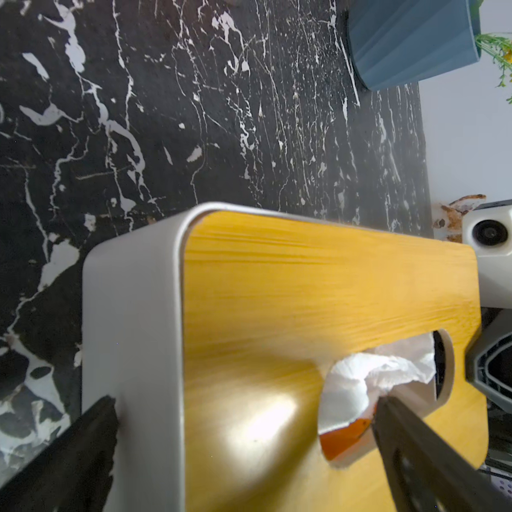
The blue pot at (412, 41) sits 385 millimetres from the gripper's fingertips.
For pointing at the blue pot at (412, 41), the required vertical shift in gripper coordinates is up.
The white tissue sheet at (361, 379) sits 49 millimetres from the gripper's fingertips.
